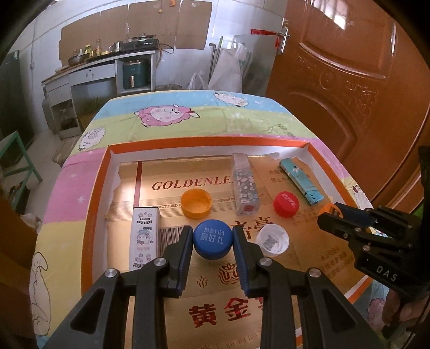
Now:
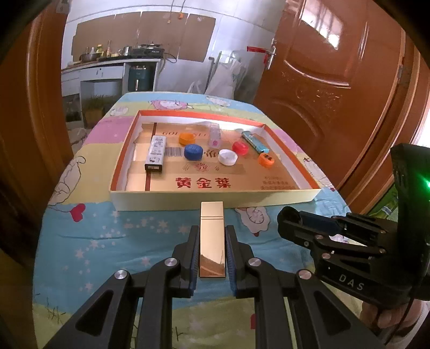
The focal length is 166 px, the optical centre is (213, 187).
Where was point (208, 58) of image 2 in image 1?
[209, 44]
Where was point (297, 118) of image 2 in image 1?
[323, 114]
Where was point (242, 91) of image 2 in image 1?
[249, 80]
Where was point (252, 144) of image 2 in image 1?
[299, 186]
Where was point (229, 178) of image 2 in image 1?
hidden
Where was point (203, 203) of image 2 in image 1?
out of view
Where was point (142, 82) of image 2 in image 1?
[138, 78]
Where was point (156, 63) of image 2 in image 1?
[151, 56]
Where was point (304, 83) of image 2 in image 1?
[330, 71]
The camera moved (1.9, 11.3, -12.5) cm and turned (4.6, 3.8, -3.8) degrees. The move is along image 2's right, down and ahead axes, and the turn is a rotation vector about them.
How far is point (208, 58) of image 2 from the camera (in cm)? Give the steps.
Same point in image 1: (209, 44)
Lens distortion: too large to triangulate
Estimated depth ≈ 155.4 cm
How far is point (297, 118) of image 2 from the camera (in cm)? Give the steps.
Same point in image 1: (323, 114)
Lens distortion: too large to triangulate
Estimated depth ≈ 69.8 cm
